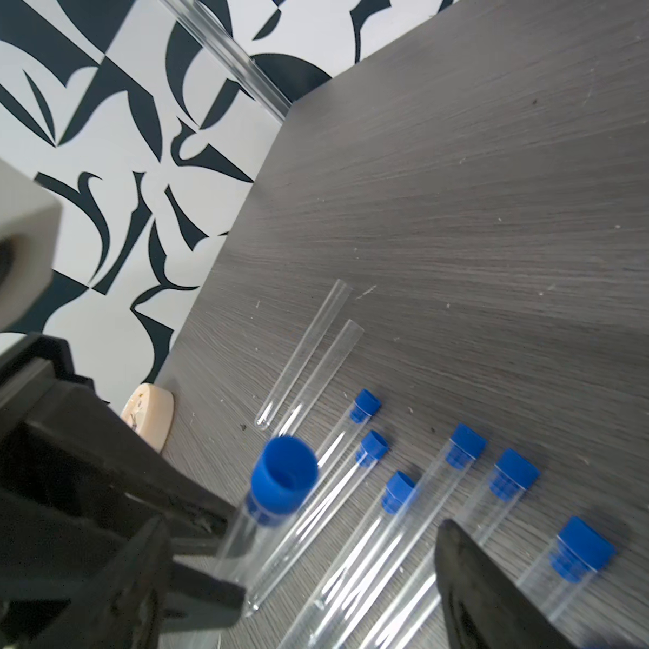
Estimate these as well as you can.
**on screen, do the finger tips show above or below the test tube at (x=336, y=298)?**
The finger tips appear below the test tube at (x=336, y=298) in the picture.

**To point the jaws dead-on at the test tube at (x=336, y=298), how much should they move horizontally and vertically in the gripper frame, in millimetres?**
The in-plane displacement from the gripper axis to the test tube at (x=336, y=298) amounts to 20 millimetres to the right and 47 millimetres down.

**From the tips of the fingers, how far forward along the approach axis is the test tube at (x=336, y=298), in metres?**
That'd be 0.27 metres.

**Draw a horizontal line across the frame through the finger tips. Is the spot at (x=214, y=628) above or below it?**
In the frame, the spot at (x=214, y=628) is below the finger tips.

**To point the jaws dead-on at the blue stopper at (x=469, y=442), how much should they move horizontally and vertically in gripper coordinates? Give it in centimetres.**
Go 8 centimetres to the right and 5 centimetres down.

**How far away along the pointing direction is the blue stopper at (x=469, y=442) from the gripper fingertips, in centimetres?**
About 9 centimetres.

